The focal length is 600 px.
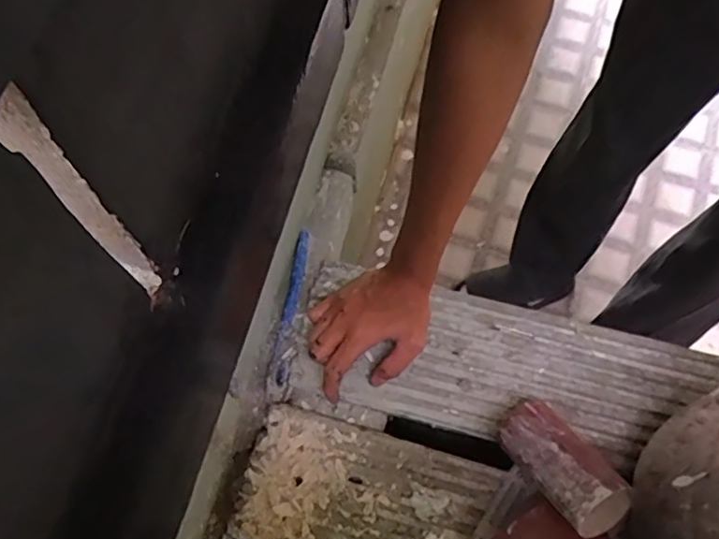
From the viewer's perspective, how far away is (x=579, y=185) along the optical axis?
78.3cm

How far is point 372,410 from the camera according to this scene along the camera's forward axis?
0.604 meters

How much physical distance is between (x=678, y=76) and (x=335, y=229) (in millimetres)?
405

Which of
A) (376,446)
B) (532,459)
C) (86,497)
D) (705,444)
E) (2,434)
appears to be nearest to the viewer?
(2,434)

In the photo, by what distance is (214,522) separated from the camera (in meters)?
0.554

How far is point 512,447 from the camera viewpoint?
501 mm

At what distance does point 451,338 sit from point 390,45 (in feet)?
1.364

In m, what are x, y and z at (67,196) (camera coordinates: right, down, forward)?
(-0.139, -0.034, 0.279)

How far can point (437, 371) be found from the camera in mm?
605

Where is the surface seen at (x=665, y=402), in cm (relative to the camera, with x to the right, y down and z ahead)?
(29.6, 13.0, 58.9)

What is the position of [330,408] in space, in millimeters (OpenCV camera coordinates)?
(-30, 144, 609)

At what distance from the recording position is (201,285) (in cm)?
35.9

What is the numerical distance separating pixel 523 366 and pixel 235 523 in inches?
12.55

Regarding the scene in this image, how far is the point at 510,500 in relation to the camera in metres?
0.546

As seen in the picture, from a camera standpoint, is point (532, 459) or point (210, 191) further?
point (532, 459)

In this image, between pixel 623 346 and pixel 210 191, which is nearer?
pixel 210 191

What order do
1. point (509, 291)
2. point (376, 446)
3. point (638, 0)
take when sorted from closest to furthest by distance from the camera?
point (376, 446) → point (638, 0) → point (509, 291)

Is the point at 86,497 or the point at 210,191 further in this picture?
the point at 210,191

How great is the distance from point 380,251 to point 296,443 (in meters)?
0.738

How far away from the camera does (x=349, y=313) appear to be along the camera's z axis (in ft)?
1.894

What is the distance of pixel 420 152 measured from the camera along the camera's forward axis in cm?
51.7

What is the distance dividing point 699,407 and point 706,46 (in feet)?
1.268

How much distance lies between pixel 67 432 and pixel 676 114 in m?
0.687
